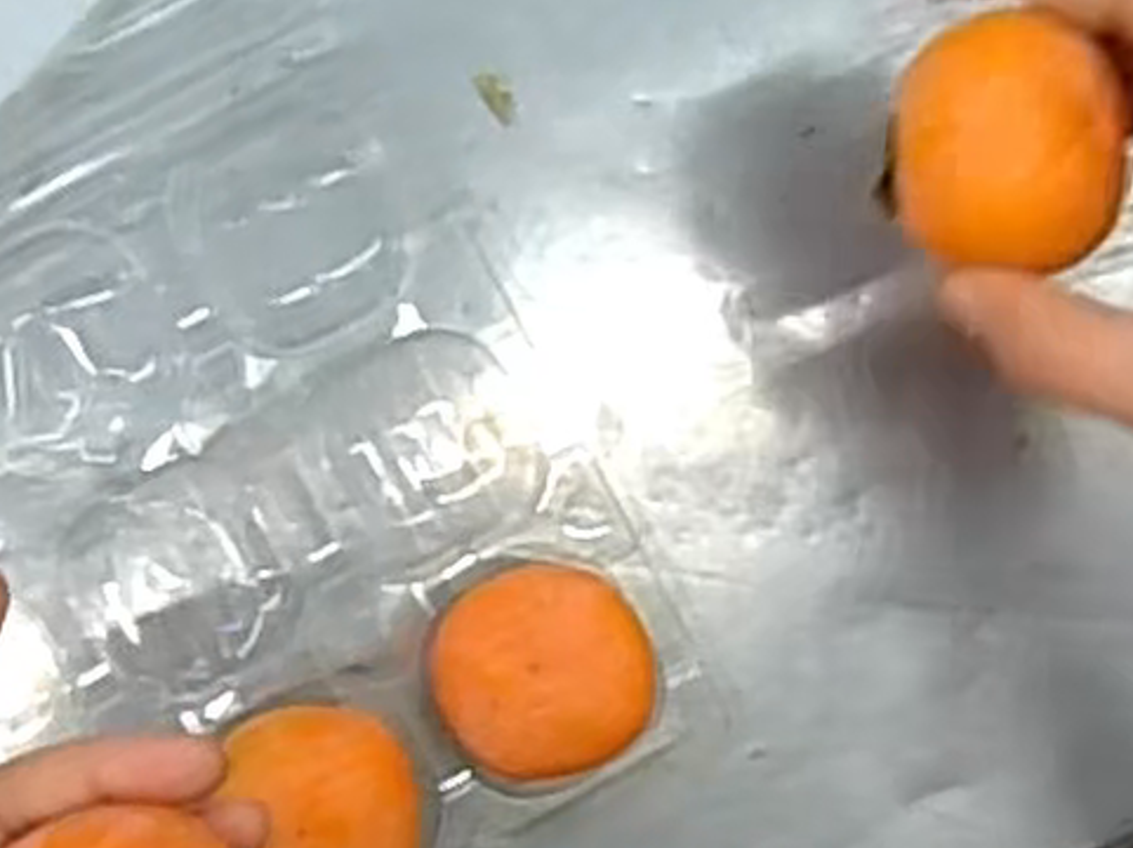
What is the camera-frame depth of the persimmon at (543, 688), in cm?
44.7
